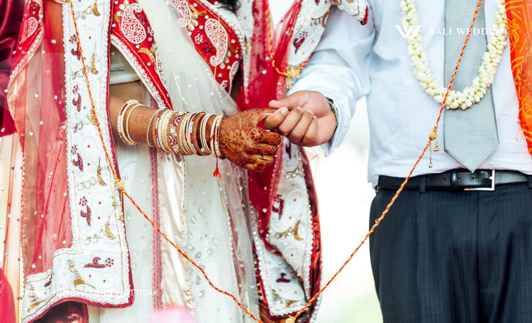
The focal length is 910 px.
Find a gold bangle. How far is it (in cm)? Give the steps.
Location: (122, 119)
Edge pixels: (120, 138), (127, 101)
Apparent size = √((127 - 120)² + (138 - 101)²) = 38 px
Actual size ≈ 6.6 cm
Depth = focal length · actual size / apparent size = 910 · 6.6 / 38 = 158.1 cm
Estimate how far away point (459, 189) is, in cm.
155.6
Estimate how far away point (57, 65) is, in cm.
156.8
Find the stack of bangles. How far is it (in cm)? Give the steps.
Location: (175, 131)
Edge pixels: (118, 120), (219, 138)
Apparent size = √((219 - 118)² + (138 - 120)²) = 103 px
Actual size ≈ 17.1 cm
Depth = focal length · actual size / apparent size = 910 · 17.1 / 103 = 151.1 cm
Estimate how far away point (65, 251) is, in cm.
151.1
